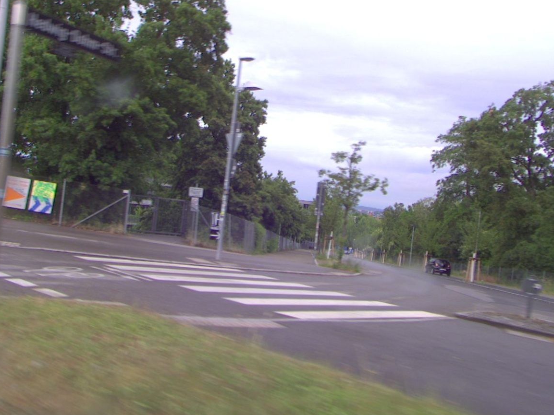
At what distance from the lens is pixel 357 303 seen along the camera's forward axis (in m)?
10.2

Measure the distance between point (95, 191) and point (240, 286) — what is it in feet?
32.2

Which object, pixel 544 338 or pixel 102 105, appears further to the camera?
pixel 102 105

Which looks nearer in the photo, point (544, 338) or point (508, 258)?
point (544, 338)

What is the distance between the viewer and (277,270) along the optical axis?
14.5m

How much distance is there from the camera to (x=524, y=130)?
139 feet

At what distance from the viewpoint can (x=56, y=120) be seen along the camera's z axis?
1652 cm

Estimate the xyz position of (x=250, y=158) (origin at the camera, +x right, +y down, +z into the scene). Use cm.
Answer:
(-192, -336, 3360)

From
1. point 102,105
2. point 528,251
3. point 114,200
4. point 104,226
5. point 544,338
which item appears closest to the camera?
point 544,338

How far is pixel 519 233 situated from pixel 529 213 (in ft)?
8.25

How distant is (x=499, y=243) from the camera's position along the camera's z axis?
138ft

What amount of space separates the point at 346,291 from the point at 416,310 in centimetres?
207

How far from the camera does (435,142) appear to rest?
6112 cm

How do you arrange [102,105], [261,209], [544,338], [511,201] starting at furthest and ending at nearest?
1. [511,201]
2. [261,209]
3. [102,105]
4. [544,338]

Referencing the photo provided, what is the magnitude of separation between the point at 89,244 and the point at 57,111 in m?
6.96

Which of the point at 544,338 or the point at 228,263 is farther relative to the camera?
the point at 228,263

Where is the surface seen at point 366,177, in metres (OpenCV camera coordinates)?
(4.09, -1.33, 21.85)

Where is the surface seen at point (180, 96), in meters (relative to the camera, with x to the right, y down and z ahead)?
(-3.76, -4.13, 18.17)

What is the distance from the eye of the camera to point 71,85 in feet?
50.5

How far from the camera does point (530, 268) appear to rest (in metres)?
38.5

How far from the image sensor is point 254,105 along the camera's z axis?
117 feet

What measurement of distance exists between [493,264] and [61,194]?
131 feet

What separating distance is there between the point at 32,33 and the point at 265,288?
23.6 feet
